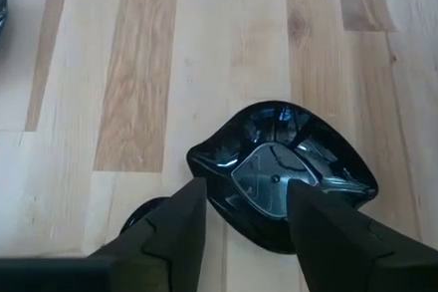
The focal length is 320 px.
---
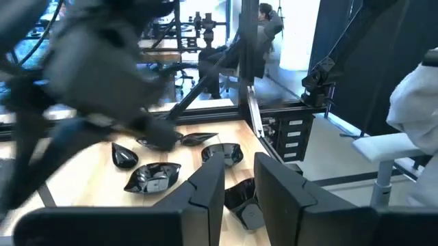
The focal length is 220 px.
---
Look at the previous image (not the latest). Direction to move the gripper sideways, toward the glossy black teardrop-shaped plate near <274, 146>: right.
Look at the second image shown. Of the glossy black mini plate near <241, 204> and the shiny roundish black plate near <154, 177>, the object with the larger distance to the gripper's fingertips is the shiny roundish black plate.
